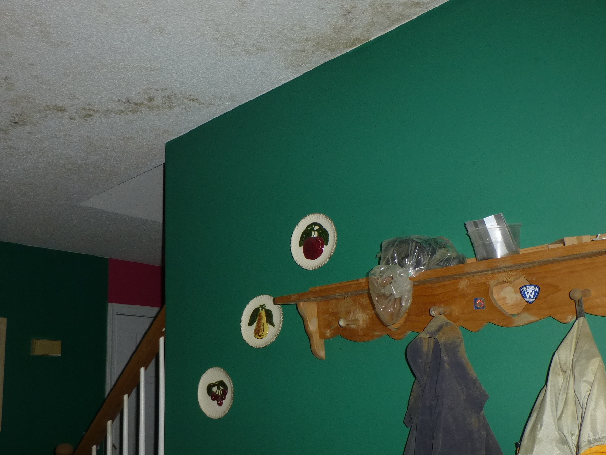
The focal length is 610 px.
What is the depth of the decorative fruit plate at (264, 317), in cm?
193.1
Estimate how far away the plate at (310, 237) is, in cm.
181.6
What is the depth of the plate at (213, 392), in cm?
204.9
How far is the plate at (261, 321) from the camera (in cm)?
193.1
